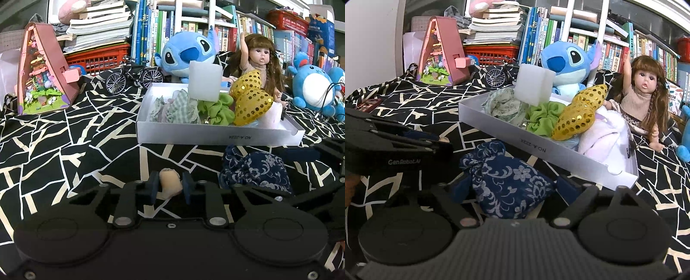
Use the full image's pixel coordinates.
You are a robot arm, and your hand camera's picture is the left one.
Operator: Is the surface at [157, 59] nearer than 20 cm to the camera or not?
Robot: No
